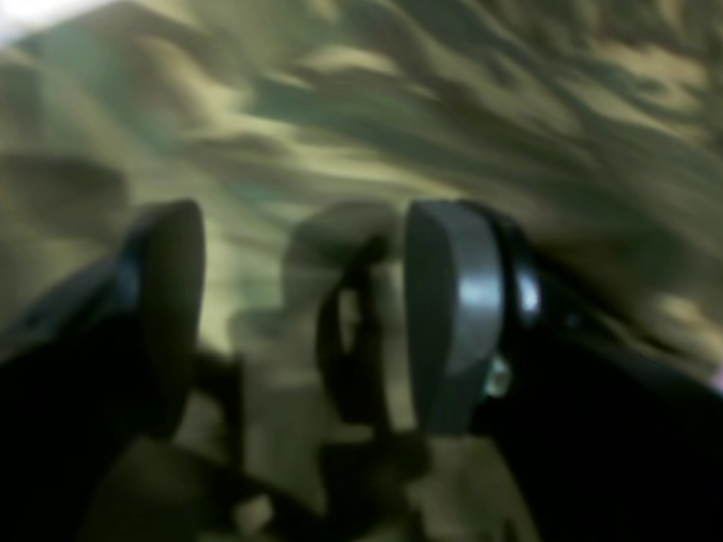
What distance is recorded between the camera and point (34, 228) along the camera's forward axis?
14.4cm

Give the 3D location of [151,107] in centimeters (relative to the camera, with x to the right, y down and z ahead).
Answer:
(-6.4, -5.0, 16.5)

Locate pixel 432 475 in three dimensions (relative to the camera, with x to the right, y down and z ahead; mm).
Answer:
(21, 63, 172)

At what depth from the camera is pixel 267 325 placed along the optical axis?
0.158 m

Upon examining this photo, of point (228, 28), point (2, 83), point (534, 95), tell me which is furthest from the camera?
point (534, 95)

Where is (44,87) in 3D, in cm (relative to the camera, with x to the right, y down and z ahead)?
(-9.0, -5.2, 15.2)

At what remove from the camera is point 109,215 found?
15.2 cm

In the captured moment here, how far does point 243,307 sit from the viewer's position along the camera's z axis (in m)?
0.156

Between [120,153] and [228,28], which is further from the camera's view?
[228,28]

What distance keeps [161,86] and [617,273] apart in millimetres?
166

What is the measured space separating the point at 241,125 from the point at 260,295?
0.055 meters

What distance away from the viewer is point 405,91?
203mm

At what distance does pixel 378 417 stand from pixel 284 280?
0.050m

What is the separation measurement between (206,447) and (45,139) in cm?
9.7

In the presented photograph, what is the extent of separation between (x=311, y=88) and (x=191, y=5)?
0.047m

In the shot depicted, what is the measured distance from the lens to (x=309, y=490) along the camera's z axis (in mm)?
157

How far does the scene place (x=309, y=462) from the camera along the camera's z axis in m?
0.158

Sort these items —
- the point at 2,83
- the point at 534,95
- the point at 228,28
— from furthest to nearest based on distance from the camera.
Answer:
1. the point at 534,95
2. the point at 228,28
3. the point at 2,83

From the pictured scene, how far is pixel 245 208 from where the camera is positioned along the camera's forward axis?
0.521 feet

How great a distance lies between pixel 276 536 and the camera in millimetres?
153

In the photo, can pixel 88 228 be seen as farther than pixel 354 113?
No

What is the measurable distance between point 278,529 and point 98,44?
15.1 centimetres

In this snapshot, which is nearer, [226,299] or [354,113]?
[226,299]
